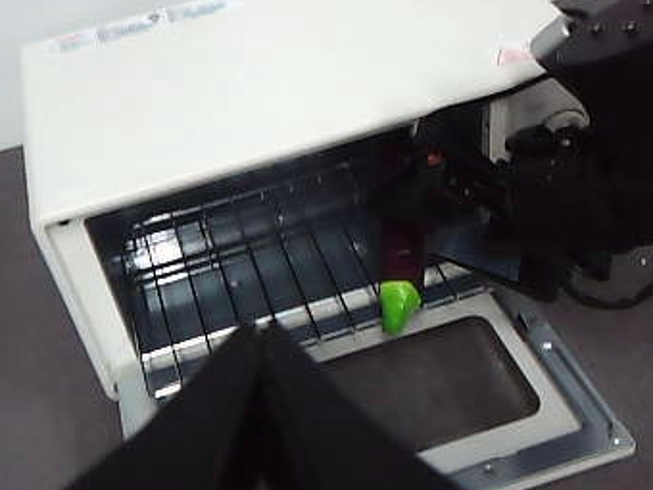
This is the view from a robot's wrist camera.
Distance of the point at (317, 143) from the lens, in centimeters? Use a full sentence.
Measured from the camera, the point at (317, 143) is 50.8 cm away.

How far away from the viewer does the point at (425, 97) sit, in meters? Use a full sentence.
The point at (425, 97) has a depth from the camera of 0.522 m.

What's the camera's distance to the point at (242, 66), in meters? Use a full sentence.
From where the picture was taken, the point at (242, 66) is about 0.570 m away.

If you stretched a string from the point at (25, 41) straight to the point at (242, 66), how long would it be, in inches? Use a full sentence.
The actual distance between the point at (25, 41) and the point at (242, 66) is close to 13.9 in.

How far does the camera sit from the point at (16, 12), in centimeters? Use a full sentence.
From where the picture was taken, the point at (16, 12) is about 79.5 cm away.

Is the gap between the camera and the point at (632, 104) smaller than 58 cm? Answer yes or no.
Yes

